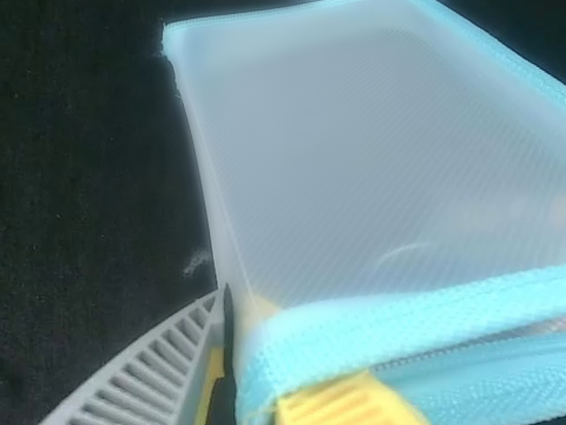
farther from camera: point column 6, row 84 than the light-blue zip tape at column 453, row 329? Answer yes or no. Yes.
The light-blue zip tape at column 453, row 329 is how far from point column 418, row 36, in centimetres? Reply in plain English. 18.6 centimeters or so.
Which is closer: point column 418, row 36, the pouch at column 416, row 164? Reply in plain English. It's the pouch at column 416, row 164.
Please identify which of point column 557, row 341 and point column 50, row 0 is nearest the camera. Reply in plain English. Point column 557, row 341 sits closer.
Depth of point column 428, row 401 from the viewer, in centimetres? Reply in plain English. Approximately 12.8 centimeters.
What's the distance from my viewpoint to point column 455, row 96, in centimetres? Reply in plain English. 23.8 centimeters, roughly.
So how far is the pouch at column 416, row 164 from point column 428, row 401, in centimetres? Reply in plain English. roughly 11.3 centimeters
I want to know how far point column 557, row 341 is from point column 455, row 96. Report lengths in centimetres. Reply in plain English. They're about 13.7 centimeters apart.
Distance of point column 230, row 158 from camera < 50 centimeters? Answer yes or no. Yes.
